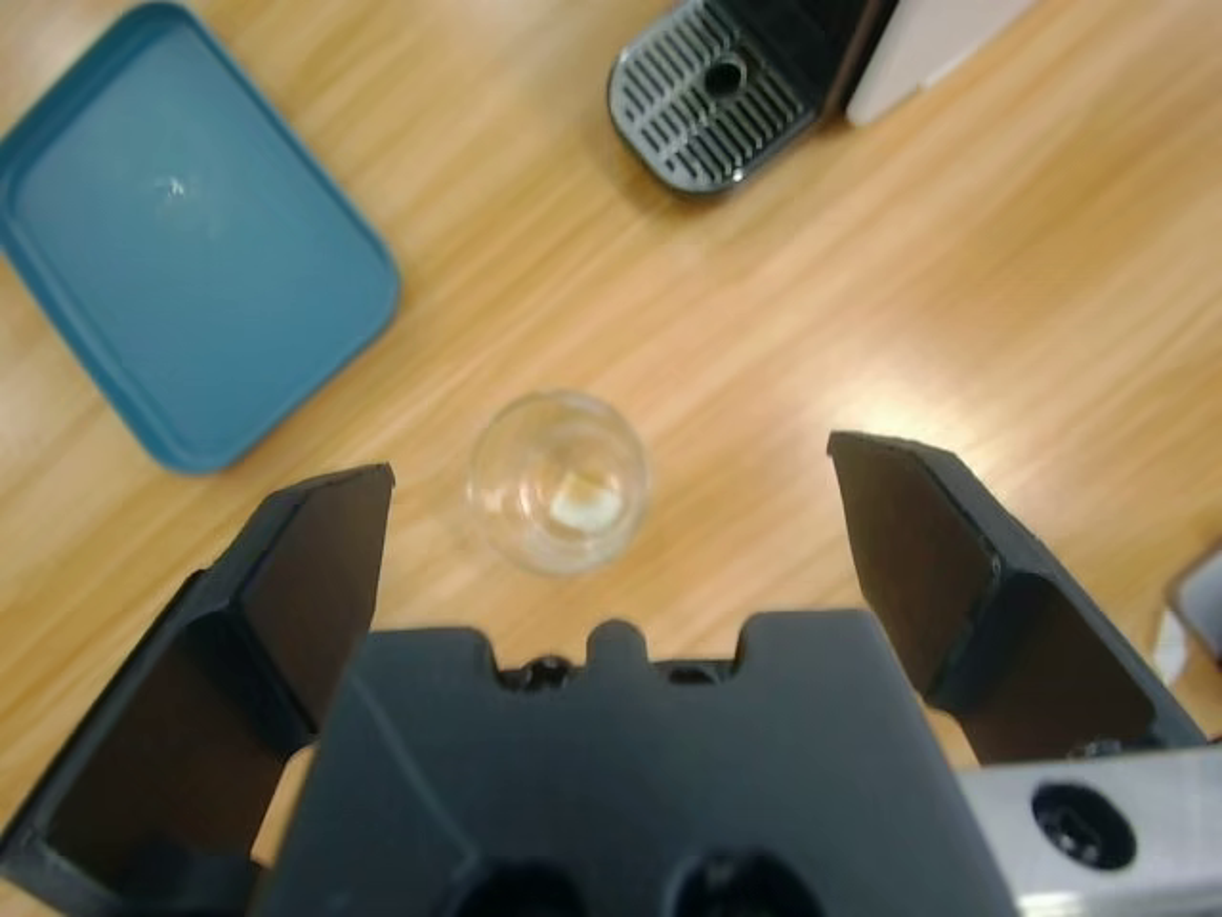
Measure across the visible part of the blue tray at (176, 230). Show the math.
Physical size ≈ 16.9 cm
Edges: (62, 333), (297, 141)
Size in pixels = √((297 - 62)² + (333 - 141)²) = 303 px
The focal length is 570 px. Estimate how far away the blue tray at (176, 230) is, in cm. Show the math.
Distance from the camera = focal length · physical size / size in pixels = 570 · 16.9 / 303 = 31.8 cm
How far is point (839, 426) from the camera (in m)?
0.286
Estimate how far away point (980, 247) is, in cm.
28.0
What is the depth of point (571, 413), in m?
0.295
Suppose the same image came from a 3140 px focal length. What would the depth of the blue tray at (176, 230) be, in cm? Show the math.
Distance from the camera = focal length · physical size / size in pixels = 3140 · 16.9 / 303 = 175.1 cm
